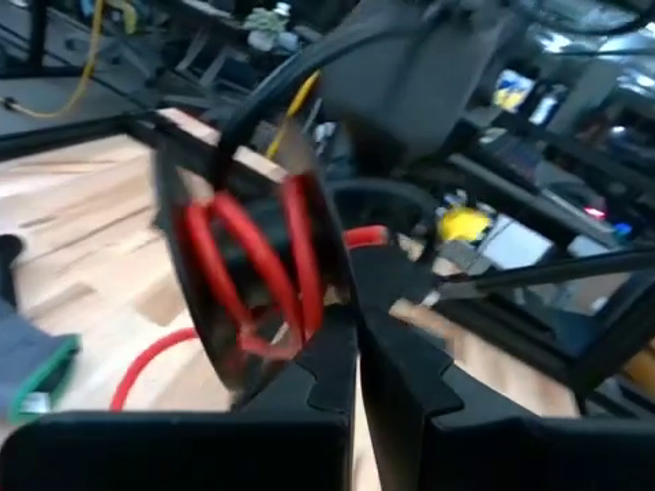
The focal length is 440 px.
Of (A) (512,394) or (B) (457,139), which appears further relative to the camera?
(B) (457,139)

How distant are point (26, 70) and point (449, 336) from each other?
10.082ft

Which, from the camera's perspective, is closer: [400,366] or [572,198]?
[400,366]

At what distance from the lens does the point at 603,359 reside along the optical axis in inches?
22.51

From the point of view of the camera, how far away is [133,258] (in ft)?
1.438

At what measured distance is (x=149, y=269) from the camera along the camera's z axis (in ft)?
1.432

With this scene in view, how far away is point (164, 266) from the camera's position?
0.450 m

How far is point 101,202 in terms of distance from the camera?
492 millimetres

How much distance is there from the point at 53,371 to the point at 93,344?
0.171 feet

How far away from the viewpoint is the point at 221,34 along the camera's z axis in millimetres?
1914

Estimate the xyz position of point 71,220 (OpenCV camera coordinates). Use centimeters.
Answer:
(-26.6, -2.6, 44.4)

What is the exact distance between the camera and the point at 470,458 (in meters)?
0.045

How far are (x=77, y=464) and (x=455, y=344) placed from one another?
1.878 feet

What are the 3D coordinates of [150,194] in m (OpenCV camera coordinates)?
(-0.225, -0.065, 0.551)

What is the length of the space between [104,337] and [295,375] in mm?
335

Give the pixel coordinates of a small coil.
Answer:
(254, 259)

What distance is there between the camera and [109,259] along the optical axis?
1.386ft

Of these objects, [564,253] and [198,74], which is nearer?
[564,253]
